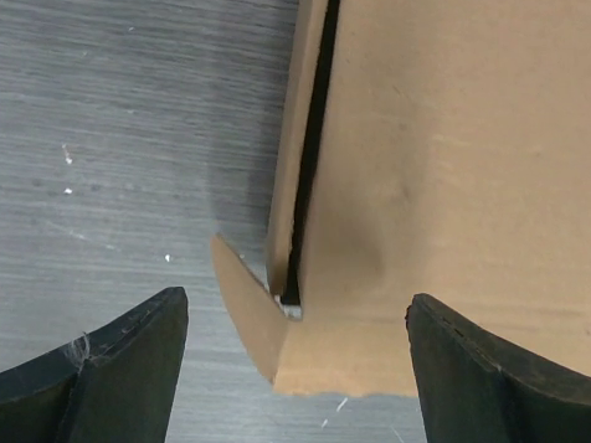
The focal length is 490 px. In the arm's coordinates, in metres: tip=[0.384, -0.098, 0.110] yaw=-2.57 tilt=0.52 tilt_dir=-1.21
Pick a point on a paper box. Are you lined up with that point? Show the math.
Paper box: pixel (491, 153)
Going straight down, the gripper lands at: (284, 259)
Error right in the image ≈ 0.071 m
Error up in the image ≈ 0.039 m
Image right, in the arm's axes = (cos(yaw), sin(yaw)) = (cos(-2.57), sin(-2.57)) = (-0.841, -0.541)
Image up, in the arm's axes = (-sin(yaw), cos(yaw)) = (0.541, -0.841)
Move = error right * image right + error up * image up = 0.071 * (-0.841, -0.541) + 0.039 * (0.541, -0.841) = (-0.039, -0.071) m
New position = tip + move = (0.384, -0.098) + (-0.039, -0.071) = (0.345, -0.169) m
Distance to move = sqrt((-0.039)^2 + (-0.071)^2) = 0.081 m
Lined up (within 0.02 m)? 0.081 >= 0.02, so no
